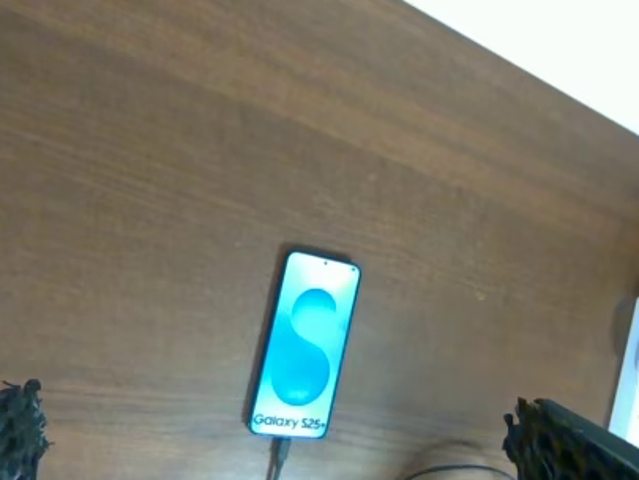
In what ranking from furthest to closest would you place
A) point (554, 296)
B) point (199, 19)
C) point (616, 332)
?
point (616, 332) → point (554, 296) → point (199, 19)

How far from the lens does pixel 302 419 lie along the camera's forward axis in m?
0.444

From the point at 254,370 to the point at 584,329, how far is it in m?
0.423

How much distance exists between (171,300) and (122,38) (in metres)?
0.202

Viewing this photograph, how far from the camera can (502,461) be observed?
0.574 metres

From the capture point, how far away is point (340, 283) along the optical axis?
45.6cm

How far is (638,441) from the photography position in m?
0.651

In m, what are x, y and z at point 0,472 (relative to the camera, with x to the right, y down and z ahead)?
(-0.052, 0.038, 0.080)

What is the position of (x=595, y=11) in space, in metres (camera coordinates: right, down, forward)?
(0.236, -0.195, 0.452)

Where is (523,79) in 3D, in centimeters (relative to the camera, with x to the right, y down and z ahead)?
(22.0, -17.4, 57.1)

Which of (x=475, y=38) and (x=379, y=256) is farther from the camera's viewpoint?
(x=475, y=38)

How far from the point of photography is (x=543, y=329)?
598 millimetres

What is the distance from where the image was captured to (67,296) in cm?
36.0

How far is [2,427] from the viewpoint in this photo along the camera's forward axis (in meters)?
0.080

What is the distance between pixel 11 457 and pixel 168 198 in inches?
12.75

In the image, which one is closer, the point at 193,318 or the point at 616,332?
the point at 193,318

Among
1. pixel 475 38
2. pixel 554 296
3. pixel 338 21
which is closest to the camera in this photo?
pixel 338 21

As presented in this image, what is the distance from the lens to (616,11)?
44.6cm

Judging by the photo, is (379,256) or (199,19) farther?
(379,256)

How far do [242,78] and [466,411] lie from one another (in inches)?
15.82

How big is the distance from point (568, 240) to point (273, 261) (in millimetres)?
374

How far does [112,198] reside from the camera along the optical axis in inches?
14.68

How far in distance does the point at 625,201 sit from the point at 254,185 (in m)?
0.496
